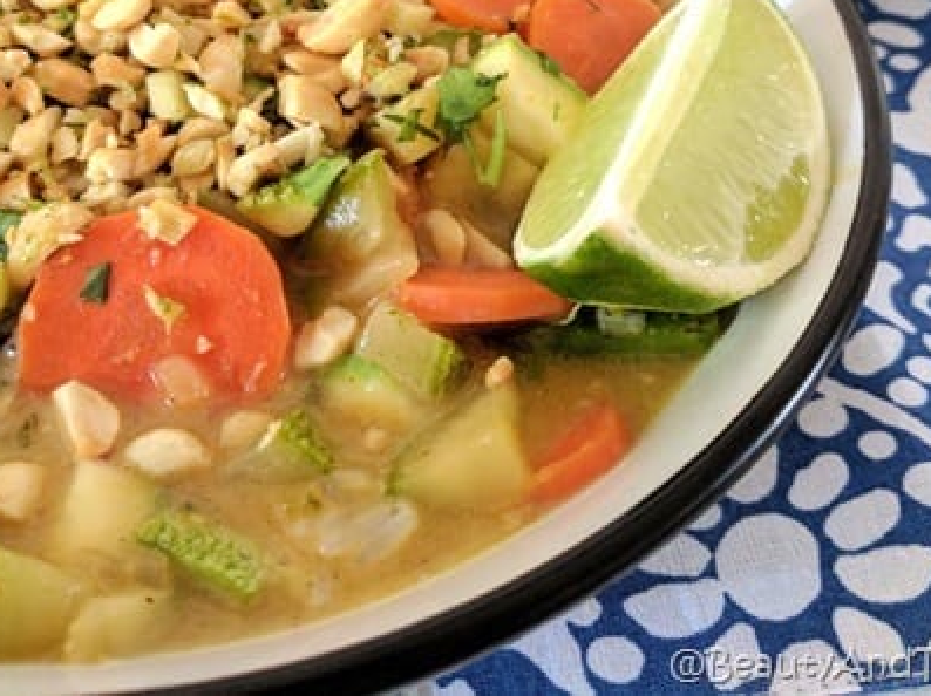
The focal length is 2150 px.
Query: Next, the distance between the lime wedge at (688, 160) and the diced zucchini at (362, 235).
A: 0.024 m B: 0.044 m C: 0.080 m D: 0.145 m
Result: B: 0.044 m
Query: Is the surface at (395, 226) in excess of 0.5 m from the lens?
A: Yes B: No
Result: B: No
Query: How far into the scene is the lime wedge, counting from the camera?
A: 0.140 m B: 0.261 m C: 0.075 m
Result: B: 0.261 m
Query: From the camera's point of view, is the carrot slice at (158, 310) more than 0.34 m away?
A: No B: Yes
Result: A: No
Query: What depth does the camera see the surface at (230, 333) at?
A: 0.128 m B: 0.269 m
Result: B: 0.269 m
